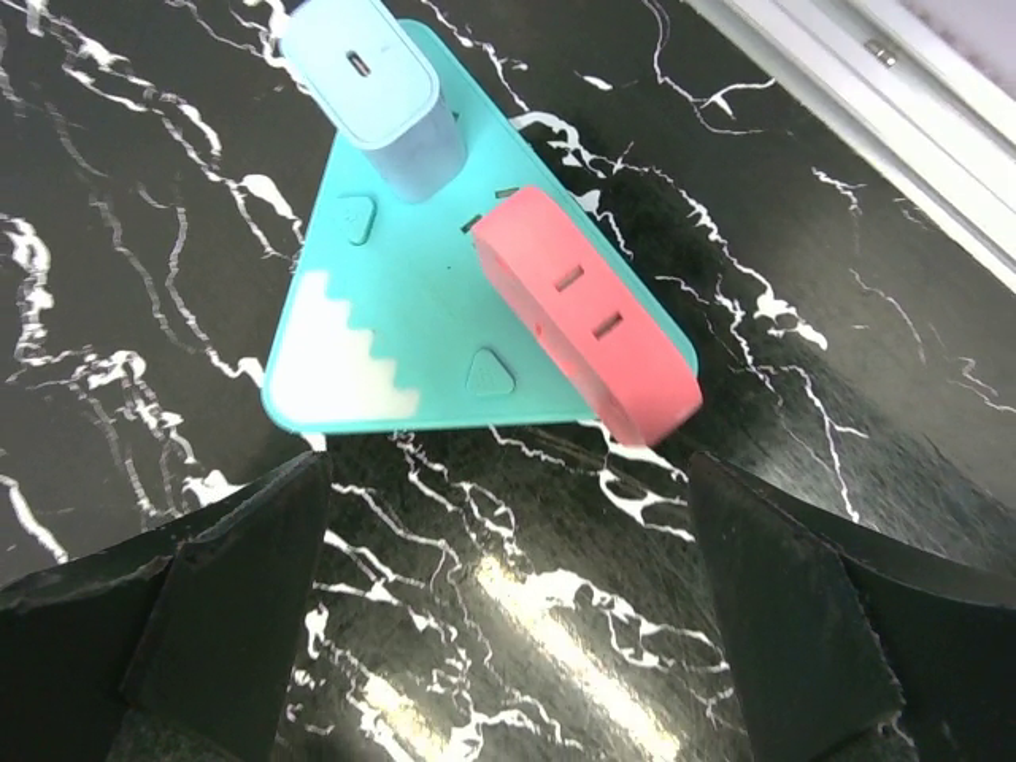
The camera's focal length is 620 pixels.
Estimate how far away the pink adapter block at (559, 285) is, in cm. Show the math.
Physical size ~ 6.2 cm
Endpoints: (495, 206), (674, 427)
Size in the image = sqrt((674 - 495)**2 + (427 - 206)**2) = 284 px
Distance = focal length * physical size / size in the image = 620 * 6.2 / 284 = 13.5 cm
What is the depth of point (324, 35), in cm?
15.2
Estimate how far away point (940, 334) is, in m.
0.193
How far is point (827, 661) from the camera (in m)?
0.084
